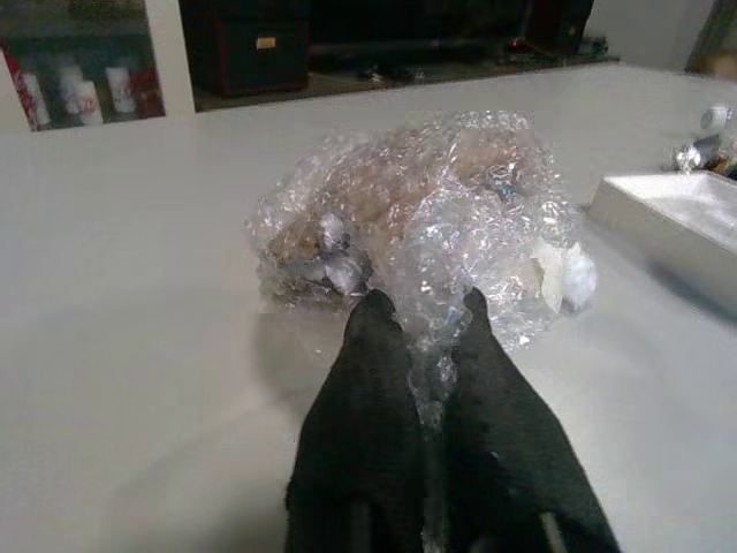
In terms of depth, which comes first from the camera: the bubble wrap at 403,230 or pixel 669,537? The bubble wrap at 403,230
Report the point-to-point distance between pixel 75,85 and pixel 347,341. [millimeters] ~1018 mm
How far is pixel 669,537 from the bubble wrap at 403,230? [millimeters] ~142 mm
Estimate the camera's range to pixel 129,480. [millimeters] ~164 mm
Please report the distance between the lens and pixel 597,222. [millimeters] ~353 mm
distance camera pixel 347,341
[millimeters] ~75 mm
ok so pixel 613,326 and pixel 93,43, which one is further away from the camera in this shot Pixel 93,43
